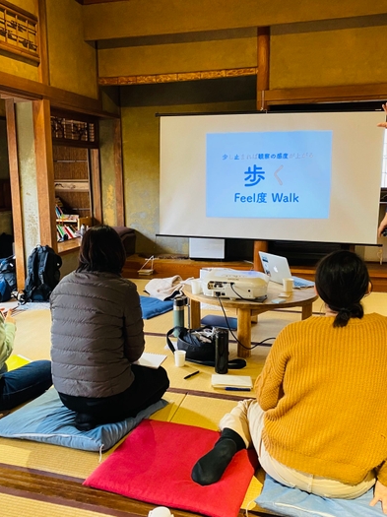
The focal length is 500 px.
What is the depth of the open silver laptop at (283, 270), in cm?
341.0
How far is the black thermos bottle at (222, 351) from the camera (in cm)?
283.4
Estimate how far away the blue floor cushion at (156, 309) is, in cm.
424.6
